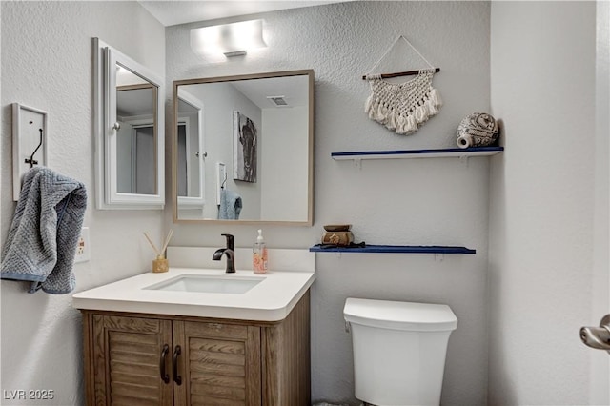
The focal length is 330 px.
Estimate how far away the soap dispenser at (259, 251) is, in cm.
167.9
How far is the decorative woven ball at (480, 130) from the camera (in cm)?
145.6
